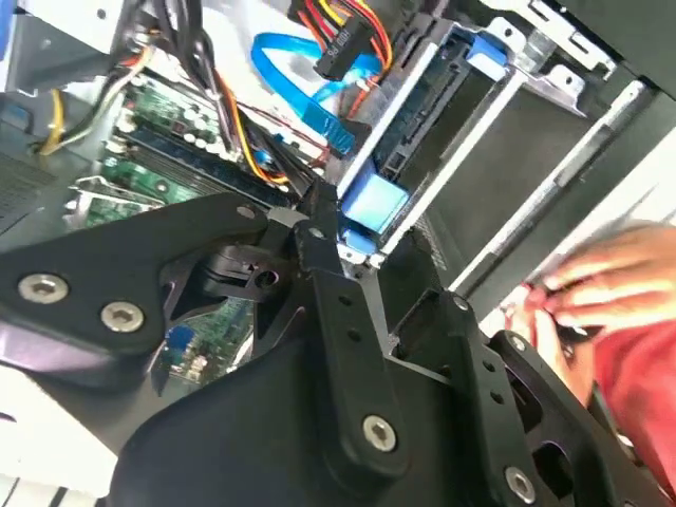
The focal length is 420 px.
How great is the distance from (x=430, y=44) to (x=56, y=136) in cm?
28.1

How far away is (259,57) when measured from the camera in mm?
181

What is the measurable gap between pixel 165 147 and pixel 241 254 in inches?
9.77

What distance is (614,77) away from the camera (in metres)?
0.172

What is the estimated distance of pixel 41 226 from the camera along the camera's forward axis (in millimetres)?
303

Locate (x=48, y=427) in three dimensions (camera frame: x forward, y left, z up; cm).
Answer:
(6.0, 4.2, -2.6)

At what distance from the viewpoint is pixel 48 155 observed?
1.077ft

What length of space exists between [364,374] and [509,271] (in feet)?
0.548

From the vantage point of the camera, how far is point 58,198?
0.309 meters

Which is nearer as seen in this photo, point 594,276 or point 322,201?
point 322,201

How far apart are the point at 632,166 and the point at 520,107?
0.112 meters

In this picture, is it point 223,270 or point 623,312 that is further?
point 623,312

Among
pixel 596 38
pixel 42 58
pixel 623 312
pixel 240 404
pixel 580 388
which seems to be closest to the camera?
pixel 240 404

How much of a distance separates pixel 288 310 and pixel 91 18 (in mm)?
146

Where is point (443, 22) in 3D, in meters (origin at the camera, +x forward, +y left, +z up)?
(0.192, -0.049, 0.106)

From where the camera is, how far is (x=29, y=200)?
11.10 inches

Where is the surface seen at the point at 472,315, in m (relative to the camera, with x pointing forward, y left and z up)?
(0.115, -0.037, -0.017)

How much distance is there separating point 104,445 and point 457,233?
0.829 ft

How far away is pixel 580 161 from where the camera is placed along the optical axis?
0.190 metres

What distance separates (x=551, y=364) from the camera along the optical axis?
1.343 feet

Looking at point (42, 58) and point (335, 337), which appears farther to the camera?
point (42, 58)

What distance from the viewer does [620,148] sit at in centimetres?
18.2

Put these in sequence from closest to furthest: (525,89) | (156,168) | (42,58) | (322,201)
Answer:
(322,201) < (42,58) < (525,89) < (156,168)
